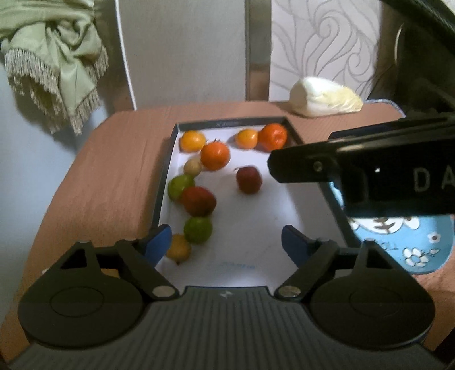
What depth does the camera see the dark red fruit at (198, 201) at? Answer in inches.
Roughly 8.2in.
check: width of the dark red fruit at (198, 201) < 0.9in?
No
